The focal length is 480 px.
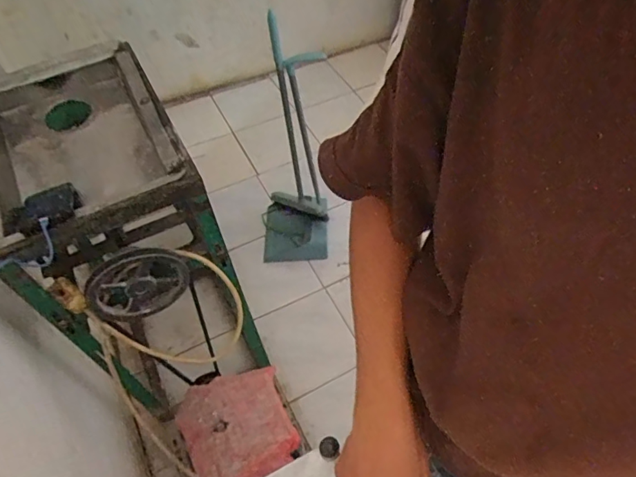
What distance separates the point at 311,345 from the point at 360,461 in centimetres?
112.4

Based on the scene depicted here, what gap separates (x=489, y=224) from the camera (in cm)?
31.6

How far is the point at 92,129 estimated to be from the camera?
3.048 ft

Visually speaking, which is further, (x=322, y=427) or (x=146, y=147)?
(x=322, y=427)

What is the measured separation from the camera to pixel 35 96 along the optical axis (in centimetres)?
95.8

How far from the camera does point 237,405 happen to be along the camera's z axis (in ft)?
3.76

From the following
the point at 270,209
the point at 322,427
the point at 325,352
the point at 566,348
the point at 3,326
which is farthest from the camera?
the point at 270,209

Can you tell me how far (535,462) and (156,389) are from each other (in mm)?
1201

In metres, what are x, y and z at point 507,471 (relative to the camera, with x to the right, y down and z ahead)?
(0.134, 0.166, 0.325)

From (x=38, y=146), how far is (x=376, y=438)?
807 mm

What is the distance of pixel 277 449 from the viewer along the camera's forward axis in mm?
1090

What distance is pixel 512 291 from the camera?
0.32 meters

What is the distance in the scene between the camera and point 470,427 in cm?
35.0

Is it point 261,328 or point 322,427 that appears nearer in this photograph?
point 322,427

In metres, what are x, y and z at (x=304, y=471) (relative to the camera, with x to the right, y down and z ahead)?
(-0.015, 0.276, 0.558)

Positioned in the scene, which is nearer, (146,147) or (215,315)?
(146,147)

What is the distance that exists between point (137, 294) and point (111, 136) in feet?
0.98

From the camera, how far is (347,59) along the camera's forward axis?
91.60 inches

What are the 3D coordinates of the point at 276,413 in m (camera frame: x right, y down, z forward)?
(-0.101, 0.429, 1.164)

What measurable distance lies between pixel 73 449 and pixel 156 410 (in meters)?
0.38

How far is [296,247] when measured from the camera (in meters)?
1.66

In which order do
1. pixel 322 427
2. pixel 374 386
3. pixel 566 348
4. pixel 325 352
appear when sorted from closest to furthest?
pixel 566 348 < pixel 374 386 < pixel 322 427 < pixel 325 352

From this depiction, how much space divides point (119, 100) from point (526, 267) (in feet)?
3.02
